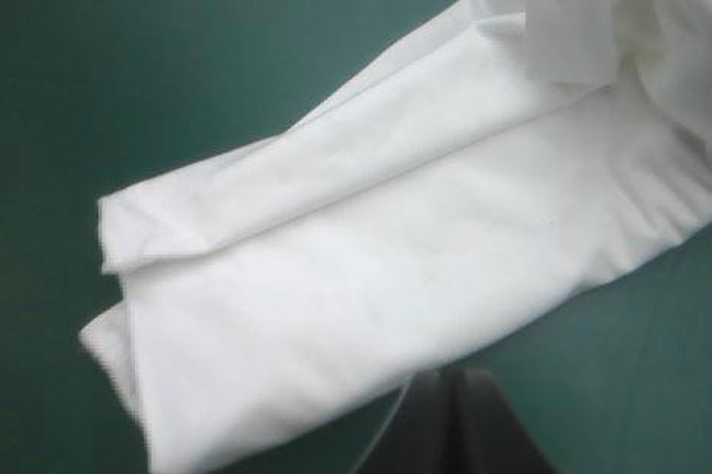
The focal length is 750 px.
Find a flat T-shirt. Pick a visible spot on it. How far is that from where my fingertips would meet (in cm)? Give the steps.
Where the fingertips would meet: pixel (459, 424), depth: about 12.0 cm
Flat T-shirt: pixel (382, 282), depth: about 34.0 cm
Ahead = object depth - fingertip depth = 34.0 - 12.0 = 22.0 cm
Right of the fingertips: about -3.2 cm
Down from the fingertips: about -0.7 cm
Straight-line distance = sqrt(ahead^2 + right^2 + down^2) = sqrt(22.0^2 + (-3.2)^2 + (-0.7)^2) = 22.2 cm
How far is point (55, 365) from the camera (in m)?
0.35
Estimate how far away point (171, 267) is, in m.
0.34
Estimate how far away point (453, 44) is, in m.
0.35
